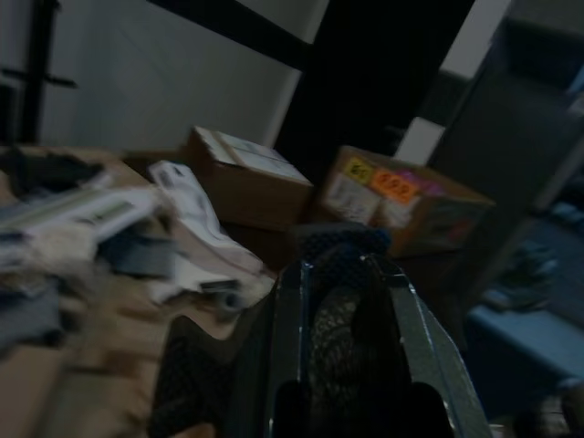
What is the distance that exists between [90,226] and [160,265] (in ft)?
0.301

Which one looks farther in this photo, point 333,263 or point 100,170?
point 100,170

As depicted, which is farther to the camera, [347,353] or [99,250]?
[99,250]

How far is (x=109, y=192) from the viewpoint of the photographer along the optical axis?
43.1cm

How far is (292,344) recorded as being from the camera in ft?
0.234

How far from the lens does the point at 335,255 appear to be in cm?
11.1

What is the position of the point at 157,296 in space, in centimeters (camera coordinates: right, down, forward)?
(-14.6, 8.0, 38.5)

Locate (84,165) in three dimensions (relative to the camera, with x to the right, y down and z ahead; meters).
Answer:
(-0.271, -0.068, 0.468)

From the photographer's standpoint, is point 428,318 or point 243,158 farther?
point 243,158

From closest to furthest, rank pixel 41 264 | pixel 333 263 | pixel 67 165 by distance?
pixel 333 263 < pixel 41 264 < pixel 67 165

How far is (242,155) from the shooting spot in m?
0.731

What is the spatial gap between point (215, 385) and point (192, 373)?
12mm

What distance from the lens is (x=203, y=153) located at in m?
0.685

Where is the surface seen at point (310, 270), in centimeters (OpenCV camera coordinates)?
(0.4, 1.4, 9.8)

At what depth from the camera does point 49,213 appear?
0.357 metres

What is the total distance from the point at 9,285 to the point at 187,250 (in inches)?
7.86

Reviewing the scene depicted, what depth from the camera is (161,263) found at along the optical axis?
0.423m

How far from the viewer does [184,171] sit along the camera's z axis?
19.57 inches

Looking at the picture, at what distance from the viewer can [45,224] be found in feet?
1.103

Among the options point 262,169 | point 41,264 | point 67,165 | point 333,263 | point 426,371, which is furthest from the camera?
point 262,169

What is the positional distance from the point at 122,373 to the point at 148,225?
21.6 centimetres

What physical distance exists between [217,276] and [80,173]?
213 mm

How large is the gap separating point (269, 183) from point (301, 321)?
2.101 feet
